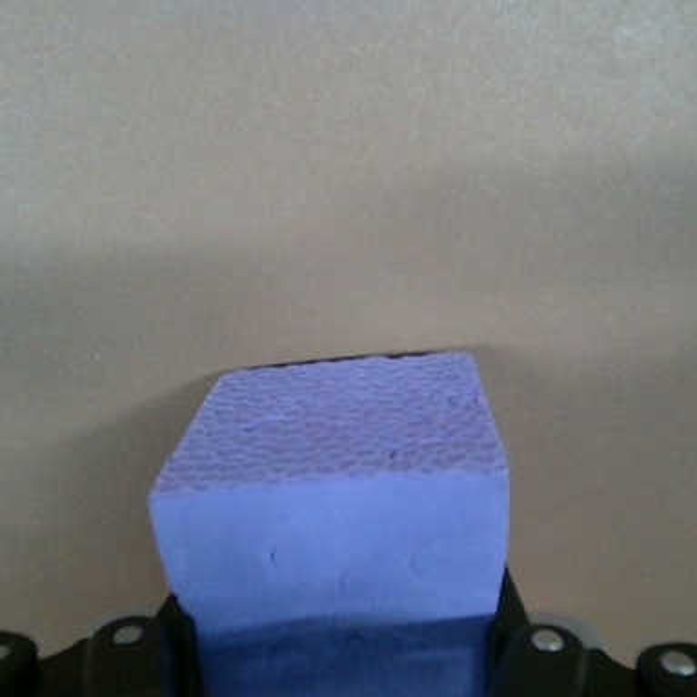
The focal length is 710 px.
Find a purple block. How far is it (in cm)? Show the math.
Pixel: (330, 494)
Opposite edges: (161, 555), (505, 555)
Span in pixels = 505 - 161 = 344 px
Real span ≈ 5.8 cm
Distance = focal length × real span / span in pixels = 710 × 5.8 / 344 = 12.0 cm
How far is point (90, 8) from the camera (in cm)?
14.8
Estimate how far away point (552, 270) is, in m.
0.174
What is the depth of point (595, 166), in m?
0.169
